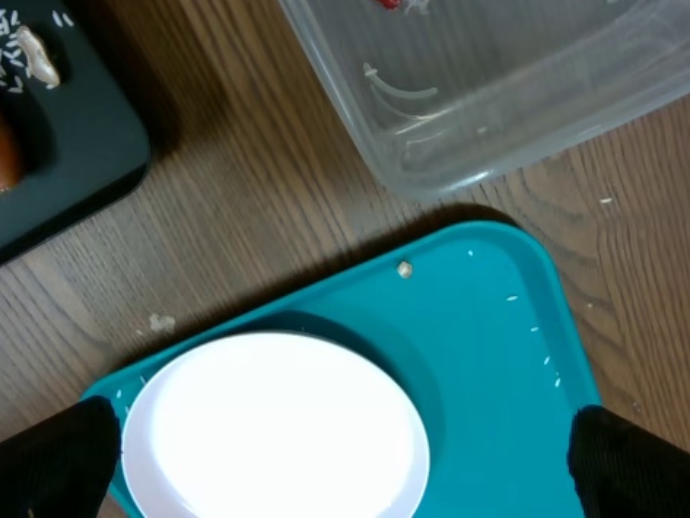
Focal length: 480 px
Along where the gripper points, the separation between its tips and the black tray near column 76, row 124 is 173 millimetres.
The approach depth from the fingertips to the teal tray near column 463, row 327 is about 166 millimetres.
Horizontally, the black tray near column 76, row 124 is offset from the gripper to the left.
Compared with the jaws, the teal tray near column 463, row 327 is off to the right.
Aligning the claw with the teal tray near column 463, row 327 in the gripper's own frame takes 70 millimetres right and 90 millimetres down.
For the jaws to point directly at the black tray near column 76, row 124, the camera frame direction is up.
